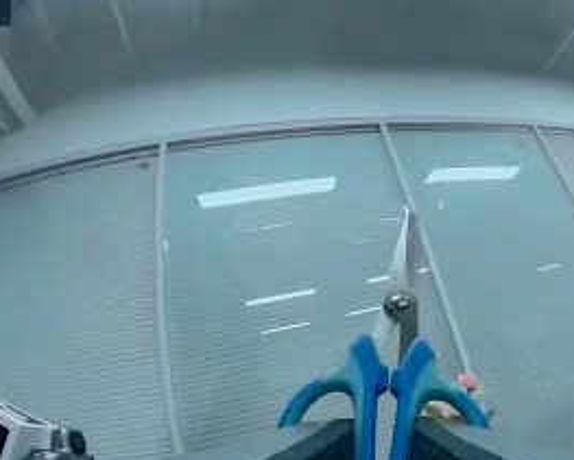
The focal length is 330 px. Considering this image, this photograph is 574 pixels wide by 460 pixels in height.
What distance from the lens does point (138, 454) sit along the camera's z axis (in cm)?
99.0

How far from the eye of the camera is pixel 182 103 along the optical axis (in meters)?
1.717

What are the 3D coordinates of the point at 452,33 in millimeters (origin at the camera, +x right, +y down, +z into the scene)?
(1202, -1590, 2186)

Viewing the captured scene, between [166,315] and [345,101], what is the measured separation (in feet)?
4.482

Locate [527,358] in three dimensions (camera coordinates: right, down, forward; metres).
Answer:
(0.979, 0.540, 1.066)

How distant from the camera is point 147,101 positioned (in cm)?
173.1

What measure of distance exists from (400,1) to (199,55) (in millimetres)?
1495

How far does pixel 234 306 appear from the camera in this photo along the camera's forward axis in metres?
1.233

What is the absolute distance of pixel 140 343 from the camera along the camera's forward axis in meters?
1.172

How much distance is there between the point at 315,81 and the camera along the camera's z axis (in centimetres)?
181.5

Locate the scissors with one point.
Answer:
[385,424]

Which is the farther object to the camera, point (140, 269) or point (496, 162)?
point (496, 162)

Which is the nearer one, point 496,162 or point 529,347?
point 529,347

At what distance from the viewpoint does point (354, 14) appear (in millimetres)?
2175

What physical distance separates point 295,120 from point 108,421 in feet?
4.898

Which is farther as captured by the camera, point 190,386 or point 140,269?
point 140,269

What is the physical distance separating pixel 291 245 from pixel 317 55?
127.4 cm

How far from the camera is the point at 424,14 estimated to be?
2198mm
